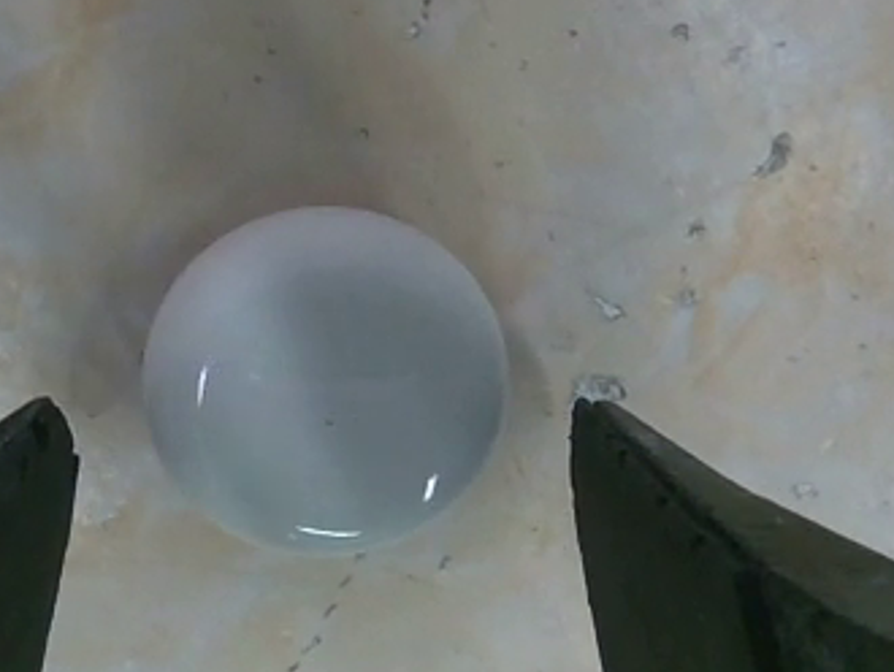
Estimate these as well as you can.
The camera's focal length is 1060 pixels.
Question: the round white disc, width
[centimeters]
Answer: approx. 5.3 centimetres

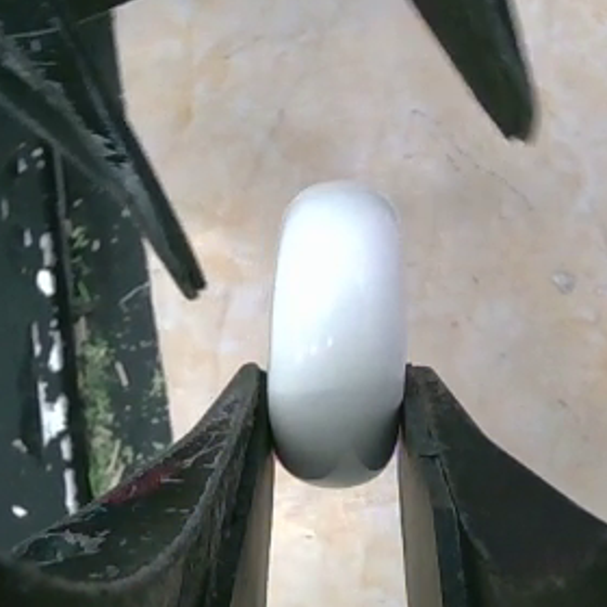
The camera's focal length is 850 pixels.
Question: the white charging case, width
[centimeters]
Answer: approx. 1.9 centimetres

